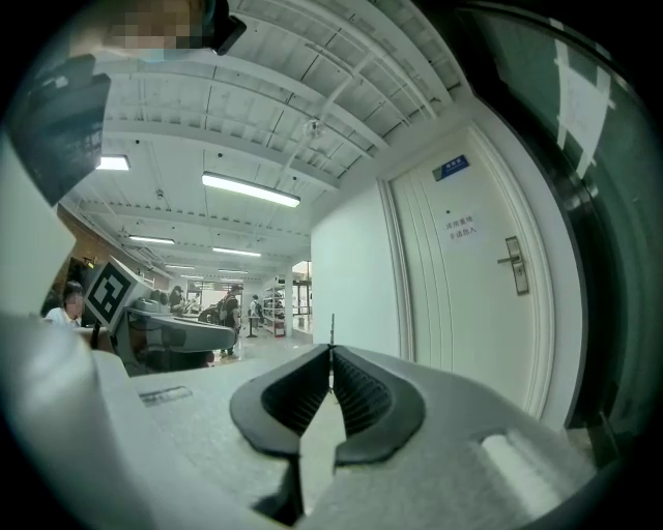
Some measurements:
The point at x=453, y=213 has a depth from the camera of 93 centimeters.
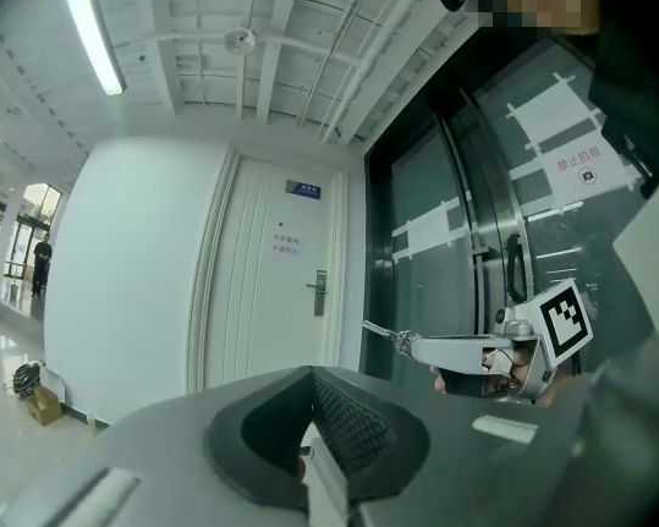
The point at x=367, y=421 has a depth from the camera of 6 centimeters.
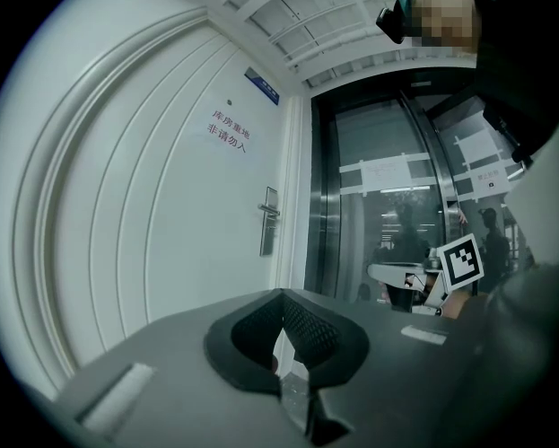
The lock plate at pixel x=267, y=221 has a depth from the camera of 64 centimeters.
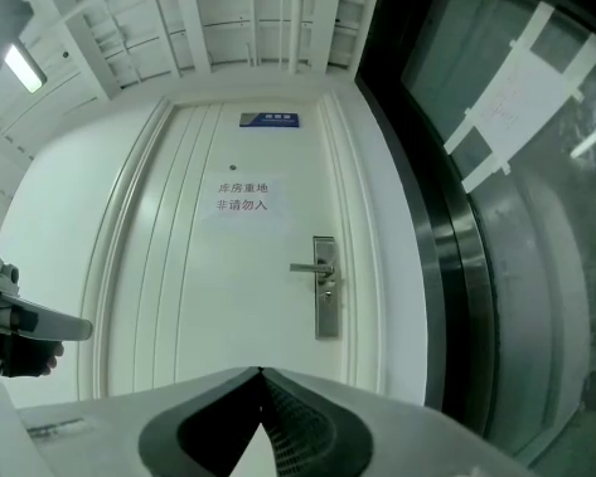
The lock plate at pixel x=326, y=285 has a depth from the camera of 59 centimeters.
